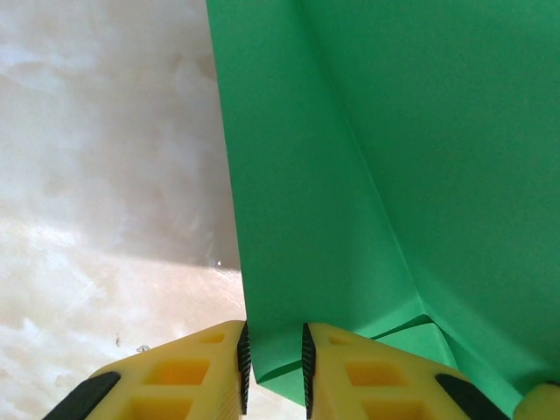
What depth would a depth sensor at the camera report for the paper plane at pixel (368,157)?
A. 0.030m B. 0.052m C. 0.089m D. 0.155m

C

Can you estimate how far pixel (59,298) is from the paper plane at pixel (368,157)?
A. 0.064m B. 0.117m

B

If you stretched a string from pixel (52,35) straight to pixel (311,277), how long would it be?
A. 0.096m B. 0.187m

A

If I'm looking through this camera, how far away is pixel (195,239)?
A. 0.109m B. 0.200m C. 0.364m

A

What's the camera depth reading for pixel (311,277)?
A. 0.096m B. 0.067m C. 0.047m

A

Which is nearest the camera out of pixel (143,244) and pixel (52,35)?
A. pixel (52,35) B. pixel (143,244)

A

